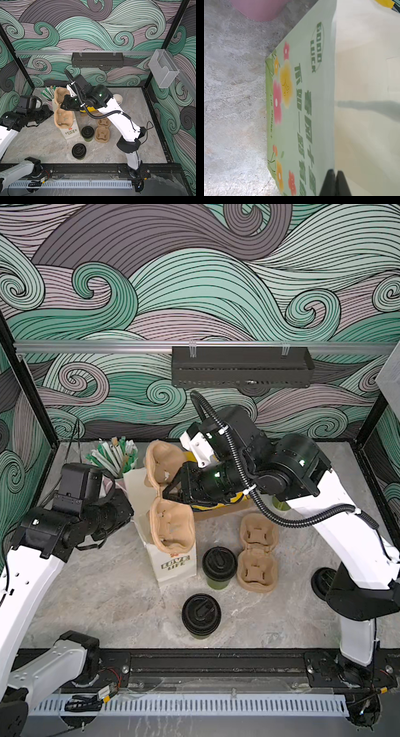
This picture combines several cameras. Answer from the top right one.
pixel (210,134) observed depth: 312 millimeters
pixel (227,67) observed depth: 317 millimeters
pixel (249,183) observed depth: 337 millimeters
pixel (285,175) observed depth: 205 millimeters
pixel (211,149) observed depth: 313 millimeters
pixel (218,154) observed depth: 317 millimeters
